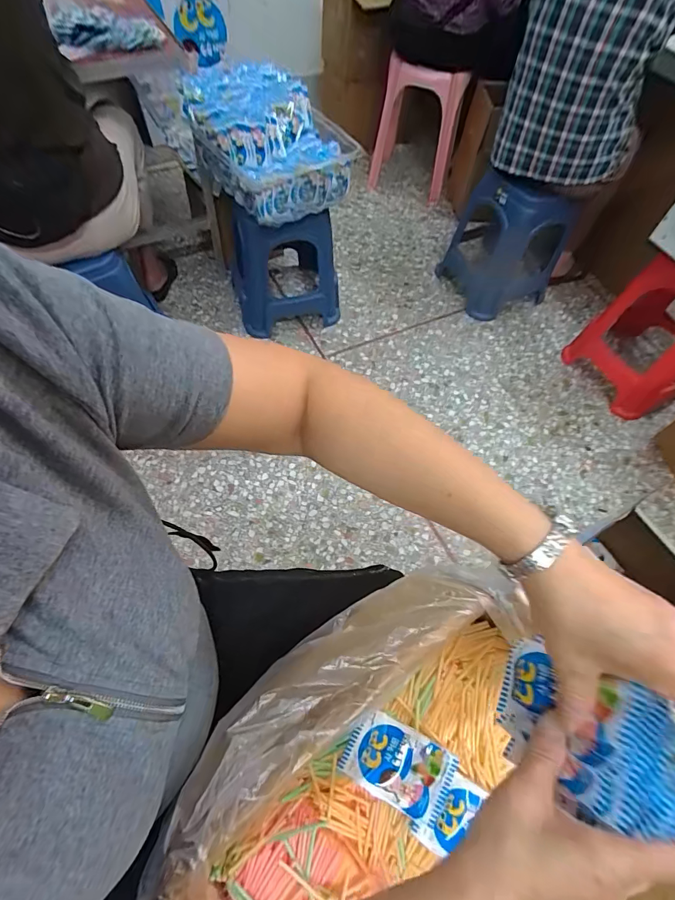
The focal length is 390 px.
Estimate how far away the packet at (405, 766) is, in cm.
39.8
